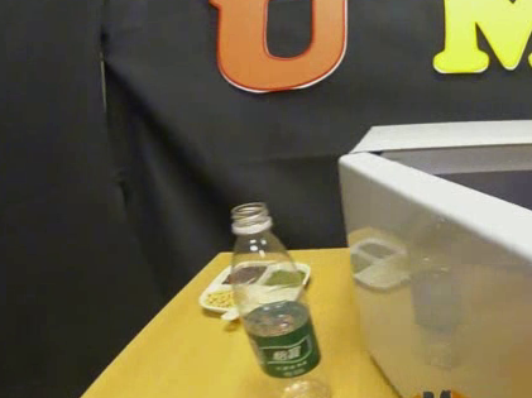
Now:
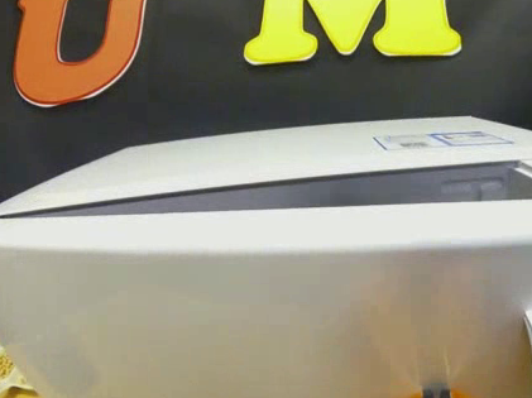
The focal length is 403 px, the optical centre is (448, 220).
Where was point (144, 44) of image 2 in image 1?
[349, 49]
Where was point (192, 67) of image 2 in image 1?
[388, 70]
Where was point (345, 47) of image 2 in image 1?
[509, 64]
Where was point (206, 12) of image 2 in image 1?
[397, 27]
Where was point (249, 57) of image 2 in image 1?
[438, 67]
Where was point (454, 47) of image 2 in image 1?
out of view
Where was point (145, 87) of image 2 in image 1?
[349, 83]
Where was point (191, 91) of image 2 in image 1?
[390, 89]
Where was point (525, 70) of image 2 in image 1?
out of view
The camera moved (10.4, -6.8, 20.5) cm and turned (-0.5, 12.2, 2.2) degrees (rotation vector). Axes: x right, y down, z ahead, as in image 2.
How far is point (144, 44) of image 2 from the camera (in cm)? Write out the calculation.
Same point in image 1: (349, 49)
Lens distortion: too large to triangulate
Depth: about 41.8 cm
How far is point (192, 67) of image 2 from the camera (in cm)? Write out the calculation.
Same point in image 1: (388, 70)
Lens distortion: too large to triangulate
Depth: about 46.3 cm
